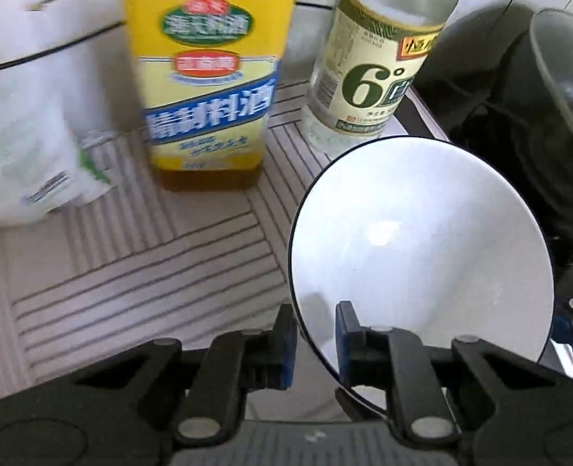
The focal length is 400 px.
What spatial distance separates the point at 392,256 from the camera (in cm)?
18.4

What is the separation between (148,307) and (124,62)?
15.9 centimetres

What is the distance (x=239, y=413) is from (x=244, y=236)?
203mm

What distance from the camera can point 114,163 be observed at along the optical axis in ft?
0.904

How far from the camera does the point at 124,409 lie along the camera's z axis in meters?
0.065

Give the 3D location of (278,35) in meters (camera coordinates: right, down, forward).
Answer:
(-0.004, -0.088, 0.164)

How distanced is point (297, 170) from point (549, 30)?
28.8 centimetres

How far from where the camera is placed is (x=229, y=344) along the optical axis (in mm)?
93

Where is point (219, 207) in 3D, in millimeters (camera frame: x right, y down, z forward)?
(-47, -18, 275)

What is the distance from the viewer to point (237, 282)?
10.11 inches

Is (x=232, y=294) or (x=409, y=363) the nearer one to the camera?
(x=409, y=363)

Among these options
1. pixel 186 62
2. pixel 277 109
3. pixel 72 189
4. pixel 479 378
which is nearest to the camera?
pixel 479 378

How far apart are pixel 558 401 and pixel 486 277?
117 millimetres

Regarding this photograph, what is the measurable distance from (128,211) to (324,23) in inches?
7.80

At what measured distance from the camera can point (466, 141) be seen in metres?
0.374

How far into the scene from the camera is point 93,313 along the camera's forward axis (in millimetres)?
236

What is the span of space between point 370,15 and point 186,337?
0.708 ft

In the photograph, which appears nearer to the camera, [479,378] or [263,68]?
[479,378]

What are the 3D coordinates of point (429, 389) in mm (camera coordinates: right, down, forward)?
(27, 31, 70)

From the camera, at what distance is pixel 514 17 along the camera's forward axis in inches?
14.33

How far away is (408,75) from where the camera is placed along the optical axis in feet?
0.737

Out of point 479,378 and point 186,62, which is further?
point 186,62

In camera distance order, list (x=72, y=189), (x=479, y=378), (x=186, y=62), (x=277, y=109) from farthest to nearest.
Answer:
1. (x=277, y=109)
2. (x=72, y=189)
3. (x=186, y=62)
4. (x=479, y=378)
